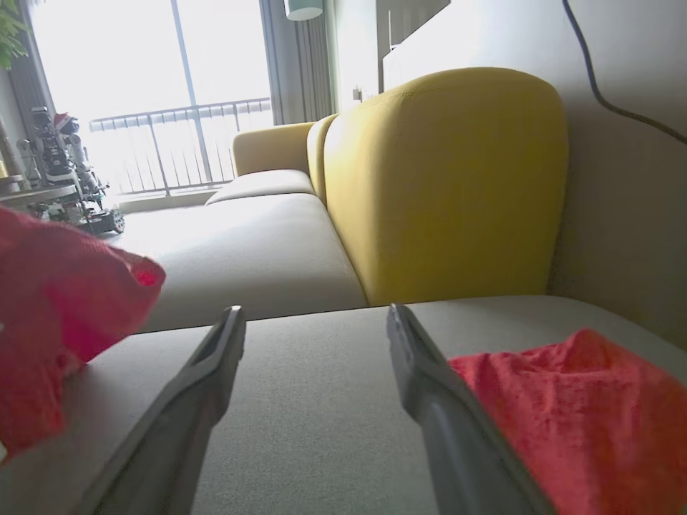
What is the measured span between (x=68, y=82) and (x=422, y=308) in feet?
12.811

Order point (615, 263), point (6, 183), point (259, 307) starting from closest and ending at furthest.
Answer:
point (615, 263), point (259, 307), point (6, 183)

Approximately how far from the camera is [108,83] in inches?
117.72

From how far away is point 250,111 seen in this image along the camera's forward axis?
3.241m

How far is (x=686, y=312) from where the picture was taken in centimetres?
44.5

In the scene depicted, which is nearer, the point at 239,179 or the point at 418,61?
the point at 418,61

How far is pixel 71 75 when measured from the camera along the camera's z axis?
291.1 cm

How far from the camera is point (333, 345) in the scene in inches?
15.86

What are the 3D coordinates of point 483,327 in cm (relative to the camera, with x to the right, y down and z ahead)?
(16.3, 8.3, 43.2)

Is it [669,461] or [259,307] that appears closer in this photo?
[669,461]

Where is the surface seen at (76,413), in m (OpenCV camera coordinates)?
(-0.253, 0.149, 0.311)

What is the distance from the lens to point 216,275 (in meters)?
0.687

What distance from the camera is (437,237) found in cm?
57.5

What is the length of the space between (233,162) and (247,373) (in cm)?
250.7

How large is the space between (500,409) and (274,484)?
169 mm

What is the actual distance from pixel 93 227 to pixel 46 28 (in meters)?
1.963

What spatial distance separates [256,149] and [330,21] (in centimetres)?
117.8

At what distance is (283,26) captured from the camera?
9.672ft

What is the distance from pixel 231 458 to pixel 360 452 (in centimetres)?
9.7

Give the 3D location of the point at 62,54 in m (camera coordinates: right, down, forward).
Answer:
(-2.464, -1.802, 2.842)

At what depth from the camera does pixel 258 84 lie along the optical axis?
3.175m

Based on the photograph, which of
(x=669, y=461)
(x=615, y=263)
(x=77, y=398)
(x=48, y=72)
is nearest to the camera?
(x=669, y=461)
